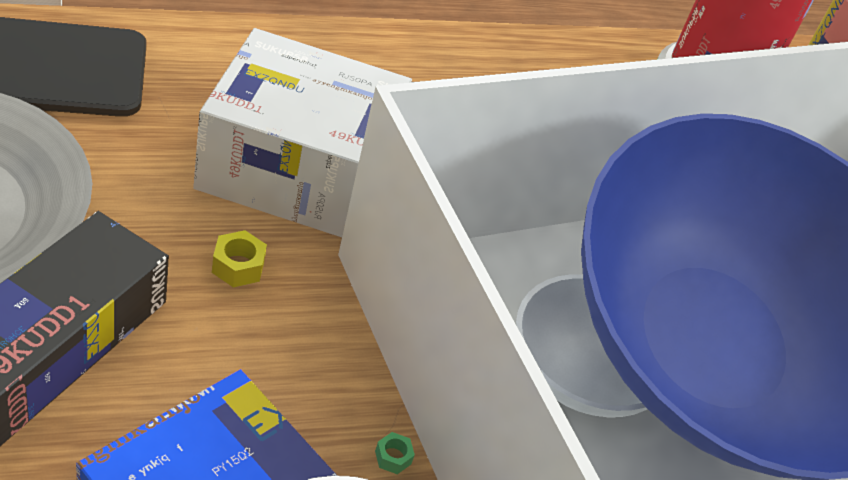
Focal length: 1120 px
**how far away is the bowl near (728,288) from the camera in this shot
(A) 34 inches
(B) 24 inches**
B

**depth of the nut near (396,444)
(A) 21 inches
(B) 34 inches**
A

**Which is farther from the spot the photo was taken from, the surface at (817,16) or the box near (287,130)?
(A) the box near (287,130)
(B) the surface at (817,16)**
B

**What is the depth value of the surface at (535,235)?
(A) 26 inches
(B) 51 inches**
A

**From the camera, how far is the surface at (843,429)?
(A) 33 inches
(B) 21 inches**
B

